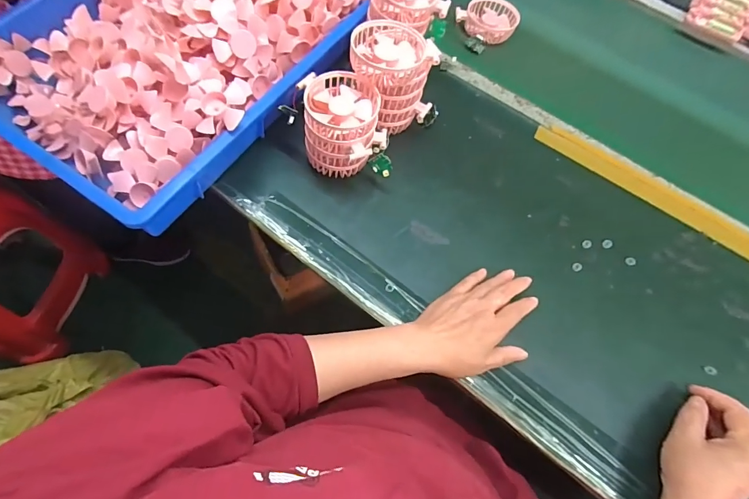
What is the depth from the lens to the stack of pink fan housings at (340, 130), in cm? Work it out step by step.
Opposite edges: (344, 70), (344, 178)
Actual size across the line of sight ≈ 14.1 cm
Size in the image = 178 - 70 = 108 px
Focal length ≈ 380 px
Distance = focal length · actual size / size in the image = 380 · 14.1 / 108 = 49.6 cm
